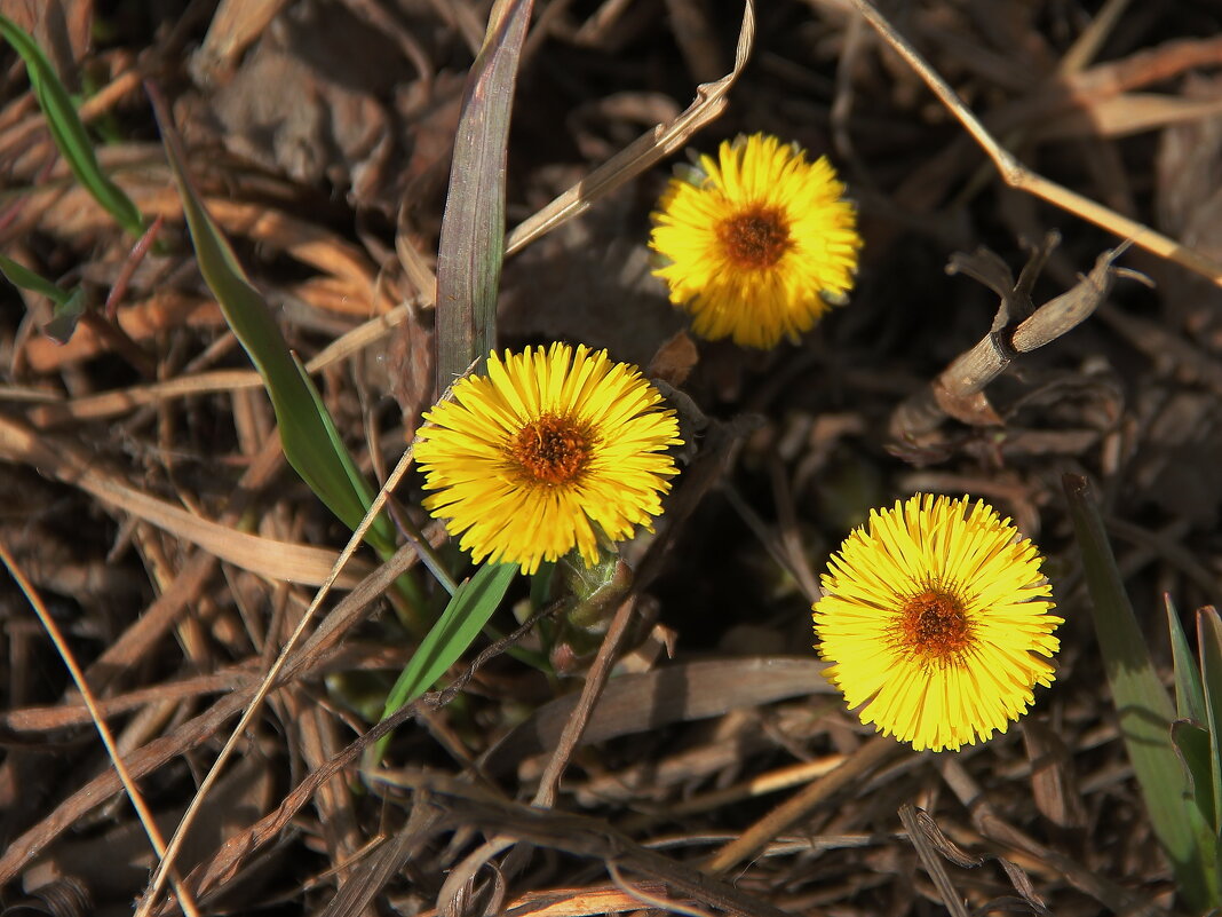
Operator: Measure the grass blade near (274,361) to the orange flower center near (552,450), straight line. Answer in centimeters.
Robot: roughly 3.3 cm
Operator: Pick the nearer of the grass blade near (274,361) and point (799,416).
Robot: The grass blade near (274,361) is nearer the lens.
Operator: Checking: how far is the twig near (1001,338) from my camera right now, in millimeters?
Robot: About 140 mm from the camera.
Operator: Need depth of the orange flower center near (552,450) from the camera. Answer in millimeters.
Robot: It's 139 mm away.
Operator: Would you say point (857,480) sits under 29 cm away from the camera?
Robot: yes
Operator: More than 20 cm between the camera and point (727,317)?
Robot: no
